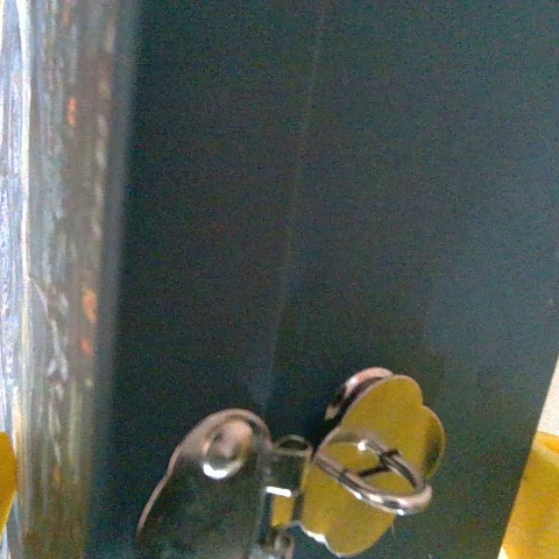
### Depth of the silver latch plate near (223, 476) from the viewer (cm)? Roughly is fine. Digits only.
6

